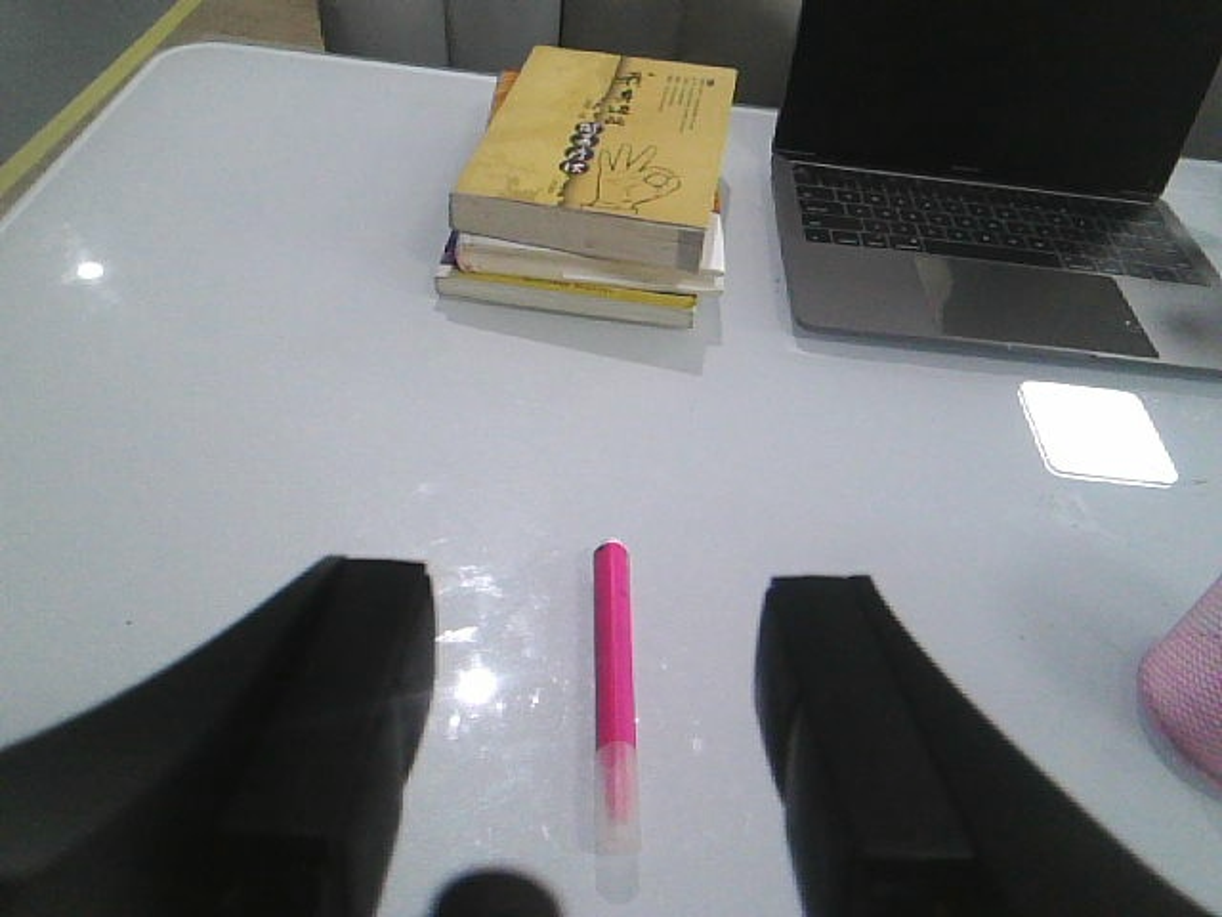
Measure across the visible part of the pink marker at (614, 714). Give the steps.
True span ≈ 12.4 cm
Edges: (609, 541), (619, 852)
Span in pixels = sqrt((619 - 609)^2 + (852 - 541)^2) = 311 px
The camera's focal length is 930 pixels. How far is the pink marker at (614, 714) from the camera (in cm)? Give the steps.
Distance = focal length * true span / span in pixels = 930 * 12.4 / 311 = 37.1 cm
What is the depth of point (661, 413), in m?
0.500
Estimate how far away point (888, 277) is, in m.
0.598
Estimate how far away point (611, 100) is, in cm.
61.5
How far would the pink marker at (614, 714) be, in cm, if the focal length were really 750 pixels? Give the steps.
Distance = focal length * true span / span in pixels = 750 * 12.4 / 311 = 29.9 cm
